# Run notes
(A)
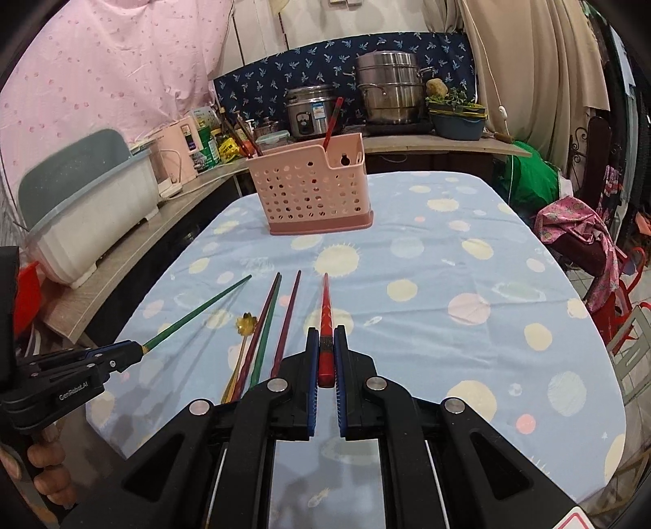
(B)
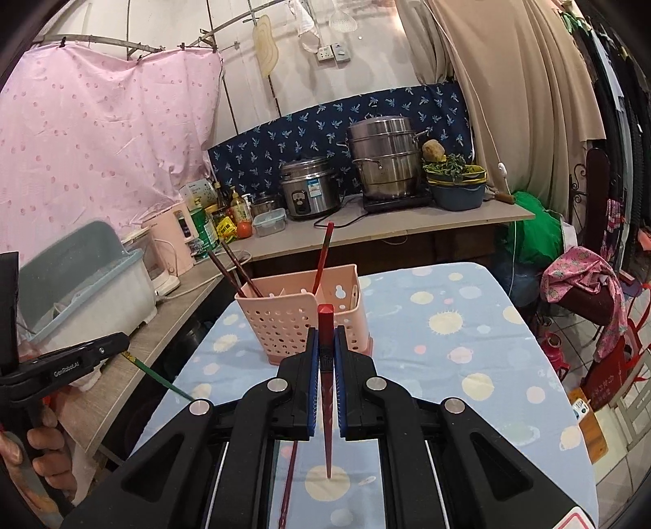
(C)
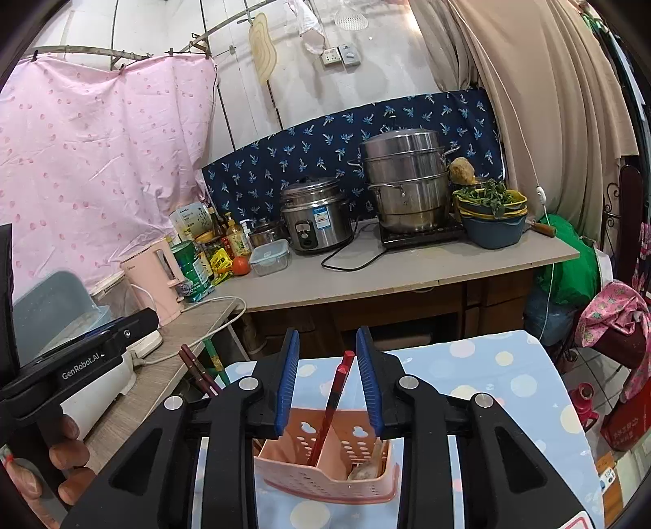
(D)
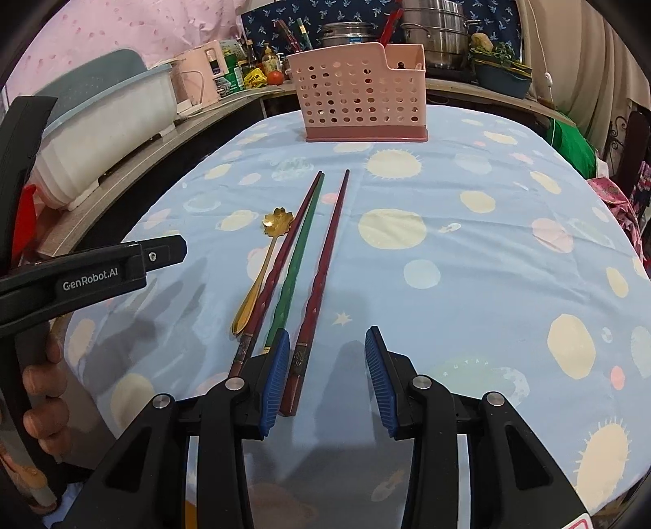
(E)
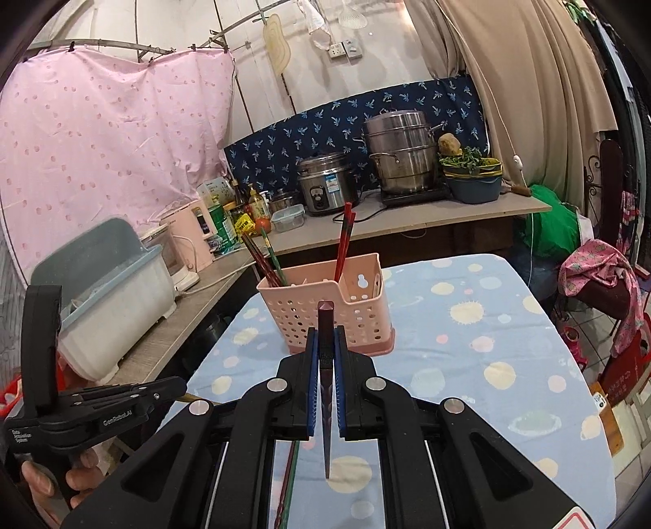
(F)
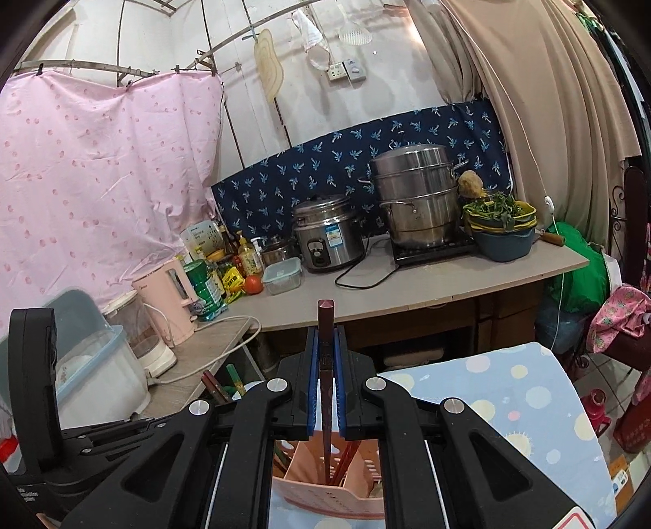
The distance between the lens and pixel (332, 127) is 1080 mm.
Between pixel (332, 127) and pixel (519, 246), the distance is 970 mm.
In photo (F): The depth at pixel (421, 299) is 602 mm.
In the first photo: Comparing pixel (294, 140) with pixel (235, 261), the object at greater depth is pixel (294, 140).
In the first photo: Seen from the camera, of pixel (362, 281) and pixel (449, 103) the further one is pixel (449, 103).
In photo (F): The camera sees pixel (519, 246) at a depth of 579 mm.
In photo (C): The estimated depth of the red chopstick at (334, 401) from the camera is 197 mm.
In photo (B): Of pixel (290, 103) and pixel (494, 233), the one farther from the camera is pixel (290, 103).
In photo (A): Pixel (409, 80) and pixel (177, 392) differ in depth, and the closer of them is pixel (177, 392).
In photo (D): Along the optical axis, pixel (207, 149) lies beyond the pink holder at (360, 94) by 364 mm.
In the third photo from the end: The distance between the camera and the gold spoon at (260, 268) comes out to 186 mm.
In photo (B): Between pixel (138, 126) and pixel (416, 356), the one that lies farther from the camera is pixel (138, 126).
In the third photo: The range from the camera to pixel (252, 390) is 74 mm.
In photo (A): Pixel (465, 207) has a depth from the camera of 398 mm.
